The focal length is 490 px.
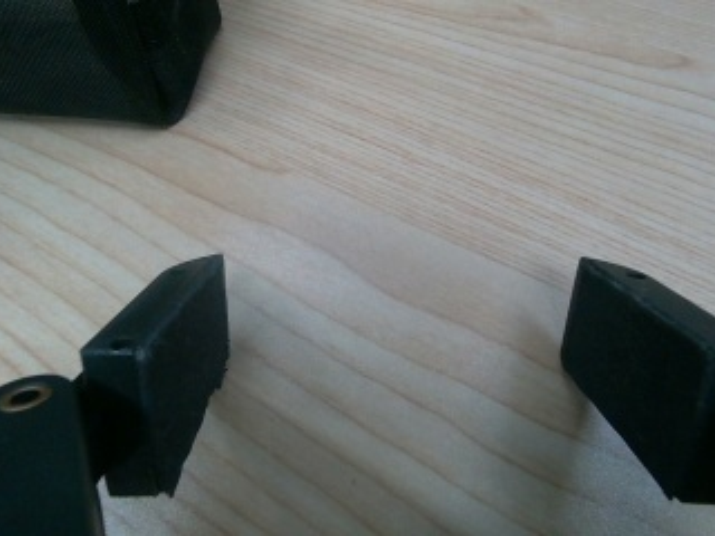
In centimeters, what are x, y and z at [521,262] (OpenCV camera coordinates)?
(3.8, -0.1, 11.3)

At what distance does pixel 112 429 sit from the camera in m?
0.059

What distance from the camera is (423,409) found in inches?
3.81

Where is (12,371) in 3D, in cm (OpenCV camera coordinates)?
(-7.2, 2.2, 9.9)

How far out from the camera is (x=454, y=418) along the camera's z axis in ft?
0.315

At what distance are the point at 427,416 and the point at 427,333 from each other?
1.7cm

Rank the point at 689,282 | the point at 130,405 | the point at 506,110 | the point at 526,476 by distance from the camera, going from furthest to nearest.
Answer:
the point at 506,110, the point at 689,282, the point at 526,476, the point at 130,405

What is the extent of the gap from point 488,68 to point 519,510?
118 millimetres

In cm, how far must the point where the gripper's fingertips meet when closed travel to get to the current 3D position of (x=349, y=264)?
1.2

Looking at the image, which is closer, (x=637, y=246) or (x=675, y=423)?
(x=675, y=423)

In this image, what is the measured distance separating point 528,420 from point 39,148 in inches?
5.48

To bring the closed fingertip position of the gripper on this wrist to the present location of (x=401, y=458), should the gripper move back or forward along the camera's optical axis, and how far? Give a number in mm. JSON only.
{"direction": "back", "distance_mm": 20}

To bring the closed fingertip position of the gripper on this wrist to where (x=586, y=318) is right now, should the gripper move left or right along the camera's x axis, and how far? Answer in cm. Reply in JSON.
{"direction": "right", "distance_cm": 3.3}

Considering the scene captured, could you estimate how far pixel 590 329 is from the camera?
0.083m

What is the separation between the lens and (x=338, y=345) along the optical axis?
10.3 centimetres

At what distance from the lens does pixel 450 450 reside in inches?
3.67

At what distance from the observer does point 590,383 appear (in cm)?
8.3

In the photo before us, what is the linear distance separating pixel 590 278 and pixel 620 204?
0.050 m

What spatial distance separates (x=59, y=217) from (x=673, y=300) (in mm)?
130

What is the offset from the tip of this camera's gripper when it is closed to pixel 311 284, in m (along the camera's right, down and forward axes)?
(-0.017, -0.005, -0.003)

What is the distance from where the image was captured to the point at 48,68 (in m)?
0.115

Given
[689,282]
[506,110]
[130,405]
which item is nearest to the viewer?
[130,405]

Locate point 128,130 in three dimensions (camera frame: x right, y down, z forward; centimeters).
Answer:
(-6.3, -3.8, 13.2)

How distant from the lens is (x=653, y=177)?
12.5 cm

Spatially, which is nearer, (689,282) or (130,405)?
(130,405)

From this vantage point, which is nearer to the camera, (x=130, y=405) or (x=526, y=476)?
(x=130, y=405)

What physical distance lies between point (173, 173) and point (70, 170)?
2.8 centimetres
